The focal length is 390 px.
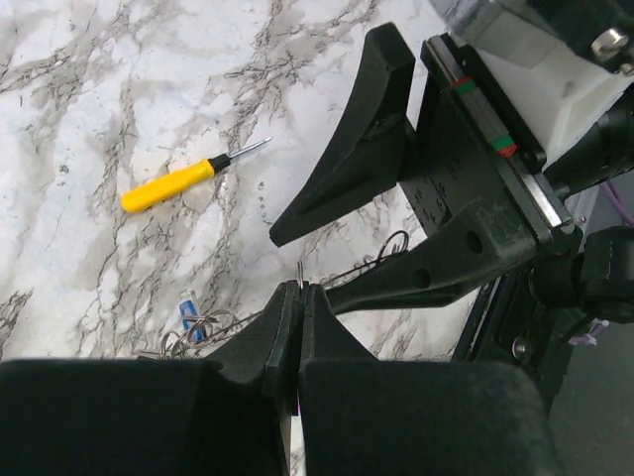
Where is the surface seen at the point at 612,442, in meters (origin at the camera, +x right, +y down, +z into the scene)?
(0.367, 0.251, 0.483)

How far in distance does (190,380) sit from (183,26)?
42.8 cm

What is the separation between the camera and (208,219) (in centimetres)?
35.8

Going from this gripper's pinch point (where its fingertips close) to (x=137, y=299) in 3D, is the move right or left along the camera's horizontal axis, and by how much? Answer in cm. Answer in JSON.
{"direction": "left", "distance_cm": 14.9}

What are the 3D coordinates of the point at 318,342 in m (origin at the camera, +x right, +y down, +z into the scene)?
(0.000, 0.022, 0.086)

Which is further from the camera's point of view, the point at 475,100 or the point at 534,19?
the point at 475,100

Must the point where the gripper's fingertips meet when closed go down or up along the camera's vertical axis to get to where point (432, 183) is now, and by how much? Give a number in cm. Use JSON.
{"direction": "up", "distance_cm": 4.5}

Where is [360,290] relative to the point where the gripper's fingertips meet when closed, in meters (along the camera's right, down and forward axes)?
(0.024, 0.002, 0.020)

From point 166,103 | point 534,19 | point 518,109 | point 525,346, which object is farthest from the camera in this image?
point 525,346

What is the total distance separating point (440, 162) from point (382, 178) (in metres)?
0.05

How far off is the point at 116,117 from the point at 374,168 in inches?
10.69

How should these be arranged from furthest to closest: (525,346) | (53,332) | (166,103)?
(525,346) > (166,103) > (53,332)

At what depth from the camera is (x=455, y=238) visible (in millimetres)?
128

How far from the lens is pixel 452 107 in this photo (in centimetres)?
13.0

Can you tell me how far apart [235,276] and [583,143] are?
11.30 inches

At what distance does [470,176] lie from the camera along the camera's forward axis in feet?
0.45

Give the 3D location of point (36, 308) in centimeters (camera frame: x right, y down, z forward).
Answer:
(-22.4, 5.2, 30.2)

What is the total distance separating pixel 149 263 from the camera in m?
0.34

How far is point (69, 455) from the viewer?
2.9cm

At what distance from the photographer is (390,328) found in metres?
0.41

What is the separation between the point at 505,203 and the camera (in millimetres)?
117

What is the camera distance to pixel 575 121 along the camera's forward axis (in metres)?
0.11

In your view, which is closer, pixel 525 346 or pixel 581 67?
pixel 581 67

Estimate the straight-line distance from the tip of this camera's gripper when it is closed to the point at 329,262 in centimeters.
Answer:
24.4

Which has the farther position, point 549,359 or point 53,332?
point 549,359

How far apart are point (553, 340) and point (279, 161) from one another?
0.39 meters

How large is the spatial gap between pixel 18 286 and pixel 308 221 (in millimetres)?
253
